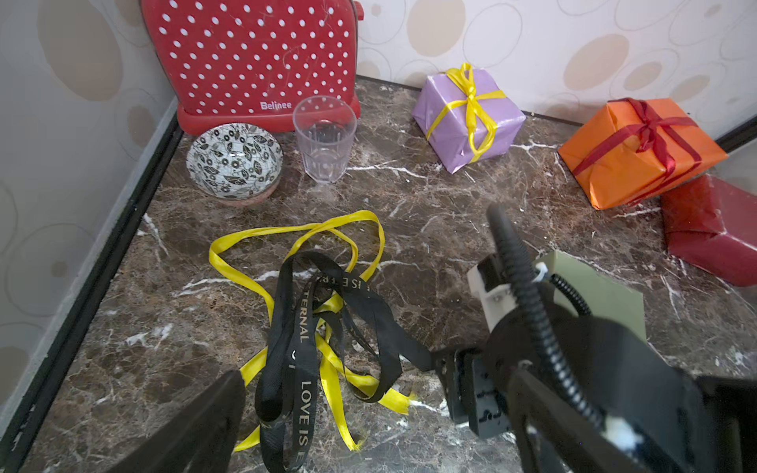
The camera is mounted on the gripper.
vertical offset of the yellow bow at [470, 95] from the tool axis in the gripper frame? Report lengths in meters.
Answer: The gripper's vertical error to the yellow bow at [470, 95], expressed in its own frame, is 0.084 meters up.
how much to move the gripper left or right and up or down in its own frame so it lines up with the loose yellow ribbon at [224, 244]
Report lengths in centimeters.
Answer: The in-plane displacement from the gripper axis to the loose yellow ribbon at [224, 244] amounts to 19.4 centimeters left and 7.5 centimeters down.
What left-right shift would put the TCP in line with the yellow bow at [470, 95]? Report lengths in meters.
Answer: Roughly 0.153 meters right.
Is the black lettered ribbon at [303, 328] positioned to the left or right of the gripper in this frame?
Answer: The answer is left.
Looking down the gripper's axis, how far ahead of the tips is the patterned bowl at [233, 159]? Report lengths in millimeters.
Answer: 328 millimeters along the approach axis.
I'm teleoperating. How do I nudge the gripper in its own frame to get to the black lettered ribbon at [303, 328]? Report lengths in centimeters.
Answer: Shift 8.2 centimeters left, 13.8 centimeters down and 16.4 centimeters forward.
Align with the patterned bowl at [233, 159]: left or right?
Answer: The answer is left.
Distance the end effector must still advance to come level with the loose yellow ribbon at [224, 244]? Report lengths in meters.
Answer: Around 0.238 meters to go.
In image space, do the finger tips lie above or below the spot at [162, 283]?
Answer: In the picture, the finger tips are below the spot at [162, 283].
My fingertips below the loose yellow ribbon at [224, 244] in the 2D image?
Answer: Yes.
